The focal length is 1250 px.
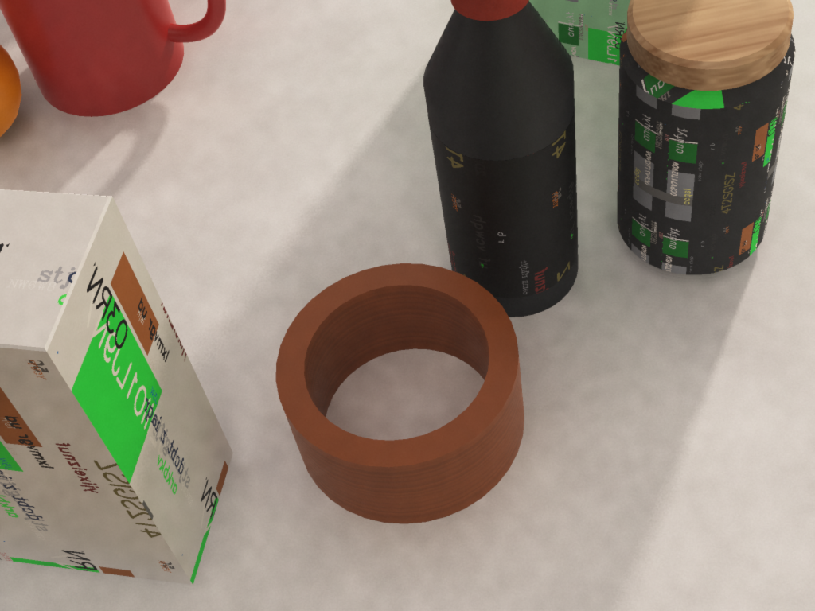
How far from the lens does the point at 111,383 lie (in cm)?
42.1

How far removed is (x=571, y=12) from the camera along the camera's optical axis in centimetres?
64.4

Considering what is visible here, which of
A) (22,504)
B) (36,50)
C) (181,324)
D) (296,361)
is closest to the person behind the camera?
(22,504)

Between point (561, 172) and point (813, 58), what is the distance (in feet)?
0.704

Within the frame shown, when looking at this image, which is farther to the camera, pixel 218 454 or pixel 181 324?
pixel 181 324

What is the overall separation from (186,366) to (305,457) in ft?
0.218

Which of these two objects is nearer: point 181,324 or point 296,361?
point 296,361

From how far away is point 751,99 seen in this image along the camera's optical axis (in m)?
0.482

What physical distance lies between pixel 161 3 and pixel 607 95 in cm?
24.3

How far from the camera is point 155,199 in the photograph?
2.113 feet

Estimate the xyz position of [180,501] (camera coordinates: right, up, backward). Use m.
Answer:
(-0.089, -0.077, -0.490)

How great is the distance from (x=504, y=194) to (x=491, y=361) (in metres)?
0.068

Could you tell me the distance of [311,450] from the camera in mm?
496

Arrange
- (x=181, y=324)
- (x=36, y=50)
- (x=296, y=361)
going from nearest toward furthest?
(x=296, y=361)
(x=181, y=324)
(x=36, y=50)

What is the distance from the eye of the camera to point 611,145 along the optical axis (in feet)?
2.058

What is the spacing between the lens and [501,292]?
21.94 inches

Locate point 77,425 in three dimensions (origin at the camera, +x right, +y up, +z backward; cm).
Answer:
(-10.9, -4.0, -41.2)

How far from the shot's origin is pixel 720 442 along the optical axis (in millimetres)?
520

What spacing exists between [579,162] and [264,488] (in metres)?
0.228

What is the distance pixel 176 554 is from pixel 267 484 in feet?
0.192

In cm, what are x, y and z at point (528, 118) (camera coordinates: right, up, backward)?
(4.6, 7.1, -47.3)

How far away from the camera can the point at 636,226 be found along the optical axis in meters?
0.561
